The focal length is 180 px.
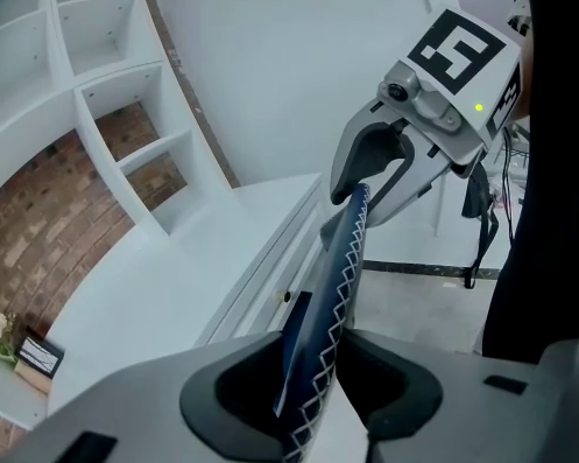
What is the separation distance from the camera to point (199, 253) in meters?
0.33

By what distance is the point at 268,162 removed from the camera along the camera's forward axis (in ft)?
2.88

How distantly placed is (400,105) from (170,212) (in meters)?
0.72

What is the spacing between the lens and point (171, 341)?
18.4 cm

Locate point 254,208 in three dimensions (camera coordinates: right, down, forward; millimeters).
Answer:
(-81, -54, 406)

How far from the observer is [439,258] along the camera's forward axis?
728mm

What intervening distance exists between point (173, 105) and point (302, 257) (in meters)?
0.63

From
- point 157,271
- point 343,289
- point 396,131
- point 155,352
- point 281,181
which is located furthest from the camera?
point 281,181

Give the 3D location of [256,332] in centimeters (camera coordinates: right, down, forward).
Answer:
(-5.5, 16.0, 25.3)

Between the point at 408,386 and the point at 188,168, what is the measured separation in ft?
2.61

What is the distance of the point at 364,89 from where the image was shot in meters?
0.49

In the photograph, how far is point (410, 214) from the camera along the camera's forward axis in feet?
2.26

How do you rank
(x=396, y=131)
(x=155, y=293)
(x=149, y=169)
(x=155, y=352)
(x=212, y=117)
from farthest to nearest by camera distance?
1. (x=212, y=117)
2. (x=149, y=169)
3. (x=155, y=293)
4. (x=155, y=352)
5. (x=396, y=131)

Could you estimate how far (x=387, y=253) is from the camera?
884 millimetres

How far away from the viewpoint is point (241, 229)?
0.34 meters

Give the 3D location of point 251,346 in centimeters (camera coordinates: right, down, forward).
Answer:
(-2.0, 5.7, 7.7)

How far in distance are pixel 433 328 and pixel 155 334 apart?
1.02 m

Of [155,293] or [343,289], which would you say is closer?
[343,289]

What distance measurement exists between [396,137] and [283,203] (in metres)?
0.25

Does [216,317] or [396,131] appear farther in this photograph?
[216,317]

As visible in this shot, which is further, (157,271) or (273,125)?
(273,125)

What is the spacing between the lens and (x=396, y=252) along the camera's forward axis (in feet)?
2.79

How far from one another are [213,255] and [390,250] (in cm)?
88.6
